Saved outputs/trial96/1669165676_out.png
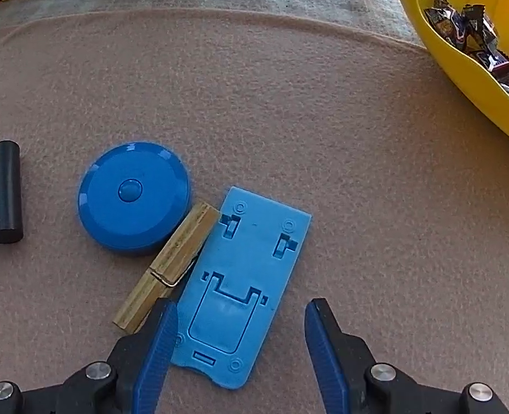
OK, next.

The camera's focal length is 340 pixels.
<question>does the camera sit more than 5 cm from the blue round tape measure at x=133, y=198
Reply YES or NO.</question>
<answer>YES.</answer>
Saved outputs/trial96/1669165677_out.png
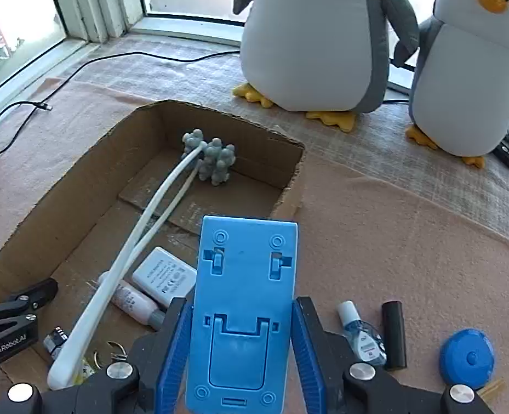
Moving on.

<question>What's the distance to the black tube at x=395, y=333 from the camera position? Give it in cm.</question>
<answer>Depth: 21.8 cm.</answer>
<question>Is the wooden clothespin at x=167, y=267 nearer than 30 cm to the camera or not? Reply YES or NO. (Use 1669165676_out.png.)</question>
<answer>YES.</answer>
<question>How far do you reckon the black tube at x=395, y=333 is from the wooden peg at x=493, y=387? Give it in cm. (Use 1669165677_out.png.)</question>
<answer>That's roughly 10.2 cm.</answer>
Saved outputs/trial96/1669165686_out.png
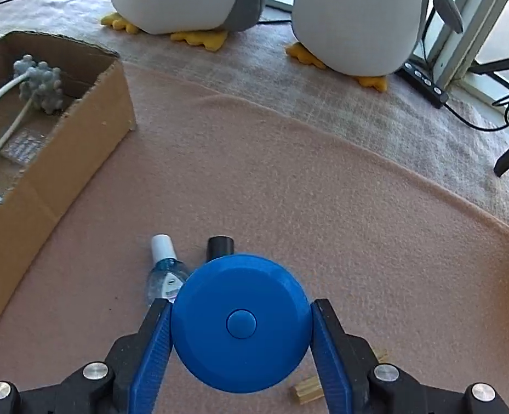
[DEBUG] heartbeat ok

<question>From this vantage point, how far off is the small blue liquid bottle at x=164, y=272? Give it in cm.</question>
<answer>The camera is 18.1 cm from the small blue liquid bottle at x=164, y=272.</answer>
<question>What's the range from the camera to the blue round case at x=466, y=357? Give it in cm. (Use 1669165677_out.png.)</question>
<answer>It's about 20.1 cm away.</answer>
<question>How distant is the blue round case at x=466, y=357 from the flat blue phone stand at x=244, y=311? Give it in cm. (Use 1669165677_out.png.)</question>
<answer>About 20.1 cm, straight-line.</answer>
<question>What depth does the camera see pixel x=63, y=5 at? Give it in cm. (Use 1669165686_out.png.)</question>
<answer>I'd say 35.5 cm.</answer>
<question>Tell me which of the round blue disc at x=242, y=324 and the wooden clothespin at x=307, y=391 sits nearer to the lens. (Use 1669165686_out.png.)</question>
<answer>The round blue disc is the nearer one.</answer>
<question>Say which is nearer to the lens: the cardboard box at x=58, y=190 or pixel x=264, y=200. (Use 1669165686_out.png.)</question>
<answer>The nearer one is the cardboard box at x=58, y=190.</answer>
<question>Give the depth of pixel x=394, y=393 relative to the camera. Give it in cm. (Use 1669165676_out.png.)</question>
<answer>Around 6.6 cm.</answer>
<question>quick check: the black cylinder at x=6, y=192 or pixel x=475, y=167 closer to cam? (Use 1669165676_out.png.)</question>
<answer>The black cylinder at x=6, y=192, it seems.</answer>
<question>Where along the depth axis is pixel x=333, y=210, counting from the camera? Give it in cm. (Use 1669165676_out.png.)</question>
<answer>About 15.1 cm.</answer>
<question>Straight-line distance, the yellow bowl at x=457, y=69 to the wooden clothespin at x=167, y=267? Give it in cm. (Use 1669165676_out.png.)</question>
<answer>~17.2 cm</answer>
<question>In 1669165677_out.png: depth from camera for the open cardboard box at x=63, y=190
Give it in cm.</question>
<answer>Looks like 25.4 cm.</answer>
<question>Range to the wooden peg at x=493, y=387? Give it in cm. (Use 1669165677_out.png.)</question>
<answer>The wooden peg at x=493, y=387 sits about 18.4 cm away.</answer>
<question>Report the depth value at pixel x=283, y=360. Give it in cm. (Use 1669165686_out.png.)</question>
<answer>The camera is 10.6 cm from pixel x=283, y=360.</answer>
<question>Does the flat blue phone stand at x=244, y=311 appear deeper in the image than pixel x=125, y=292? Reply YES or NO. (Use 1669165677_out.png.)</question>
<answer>NO.</answer>
